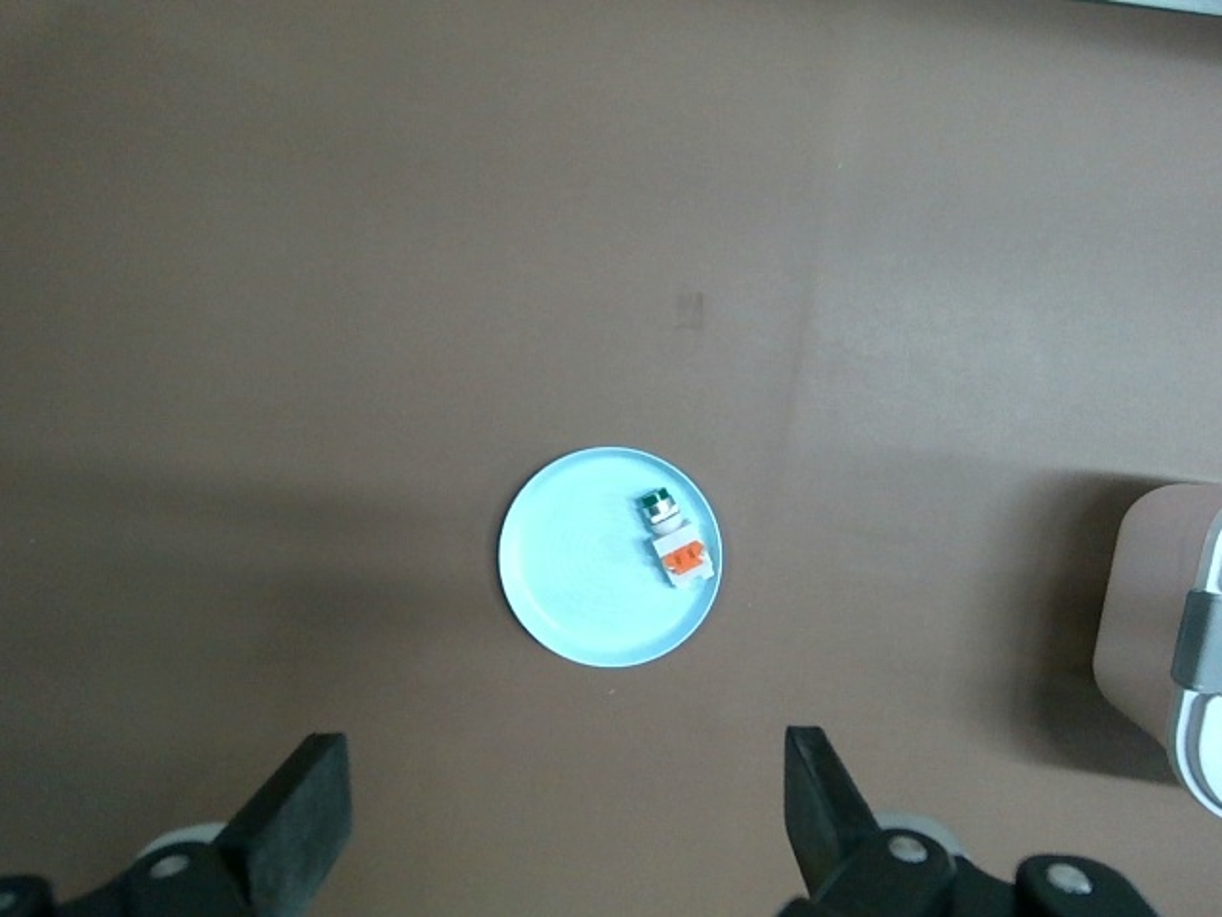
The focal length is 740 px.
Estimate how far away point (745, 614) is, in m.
0.63
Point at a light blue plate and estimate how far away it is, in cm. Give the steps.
Position in the image: (592, 593)
Endpoints: (499, 556), (722, 556)
Span in the image = 722 - 499 = 223 px
Physical span ≈ 18.6 cm
Distance = focal length × physical span / span in the image = 740 × 18.6 / 223 = 61.7 cm
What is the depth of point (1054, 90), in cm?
58.8
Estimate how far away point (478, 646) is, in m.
0.64
